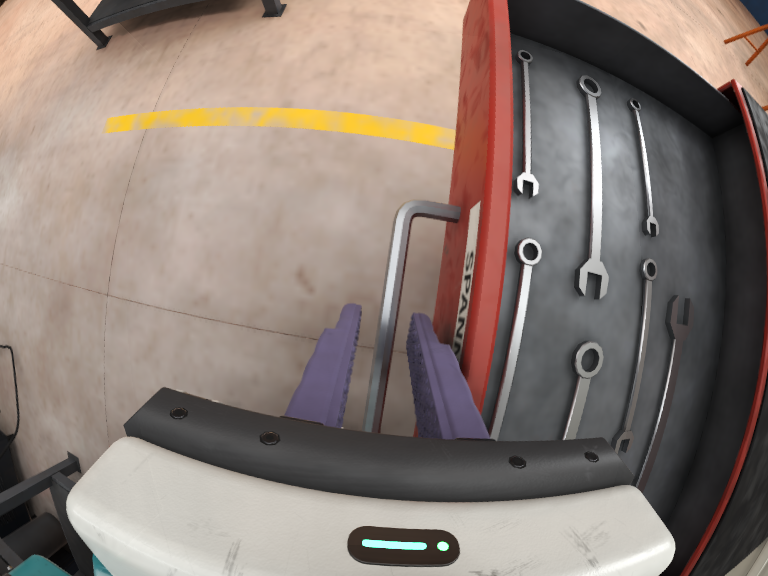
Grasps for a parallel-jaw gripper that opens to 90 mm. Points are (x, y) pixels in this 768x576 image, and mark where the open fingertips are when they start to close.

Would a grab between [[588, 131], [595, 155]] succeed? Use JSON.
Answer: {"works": false, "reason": "too_narrow"}

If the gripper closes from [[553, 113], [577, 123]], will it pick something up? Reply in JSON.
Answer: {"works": false, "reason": "misses"}

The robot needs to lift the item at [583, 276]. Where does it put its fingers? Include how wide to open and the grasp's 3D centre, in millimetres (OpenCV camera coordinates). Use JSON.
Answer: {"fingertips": [[581, 165], [604, 178]], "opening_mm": 28, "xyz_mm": [194, -107, 248]}

